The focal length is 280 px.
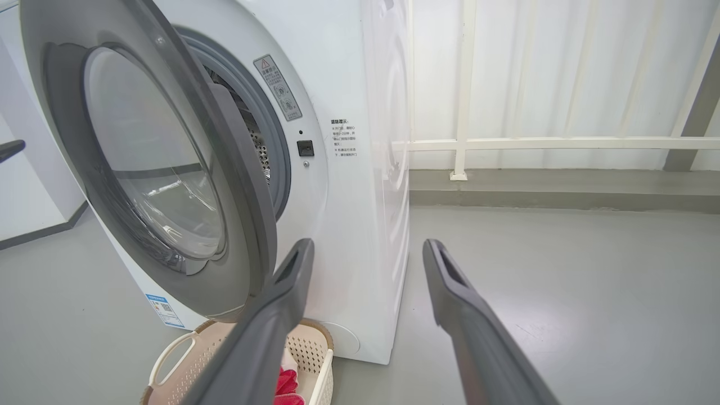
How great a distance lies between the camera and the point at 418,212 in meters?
1.213

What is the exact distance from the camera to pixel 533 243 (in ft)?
3.068

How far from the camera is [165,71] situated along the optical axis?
8.54 inches

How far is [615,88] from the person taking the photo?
3.353 ft

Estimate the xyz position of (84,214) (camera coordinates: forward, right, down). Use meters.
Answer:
(1.636, -1.669, -0.068)

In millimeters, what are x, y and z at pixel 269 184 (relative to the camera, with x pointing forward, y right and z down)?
(439, -140, -66)

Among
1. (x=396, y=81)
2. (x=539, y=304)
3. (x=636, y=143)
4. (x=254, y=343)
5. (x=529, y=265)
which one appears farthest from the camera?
(x=636, y=143)

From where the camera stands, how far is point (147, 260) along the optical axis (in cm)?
51.9

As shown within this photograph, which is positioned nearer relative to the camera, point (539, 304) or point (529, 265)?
point (539, 304)

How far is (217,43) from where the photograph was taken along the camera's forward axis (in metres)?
0.354

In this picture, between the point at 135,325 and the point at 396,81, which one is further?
the point at 135,325

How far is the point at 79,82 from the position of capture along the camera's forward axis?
1.288 feet

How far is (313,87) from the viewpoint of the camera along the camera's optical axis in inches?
13.11

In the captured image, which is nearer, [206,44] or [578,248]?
[206,44]

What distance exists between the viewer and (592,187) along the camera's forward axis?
42.44 inches

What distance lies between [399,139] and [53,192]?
188.6 centimetres

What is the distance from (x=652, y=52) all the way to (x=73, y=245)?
2.598 m

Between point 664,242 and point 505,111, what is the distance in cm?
74.6

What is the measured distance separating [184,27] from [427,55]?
1.066m

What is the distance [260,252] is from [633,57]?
1.471 metres

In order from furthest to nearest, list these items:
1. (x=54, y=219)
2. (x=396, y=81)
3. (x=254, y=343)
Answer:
(x=54, y=219), (x=396, y=81), (x=254, y=343)

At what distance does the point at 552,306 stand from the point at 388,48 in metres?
0.718

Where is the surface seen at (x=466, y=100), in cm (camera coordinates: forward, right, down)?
(112.1, 44.7, -51.6)
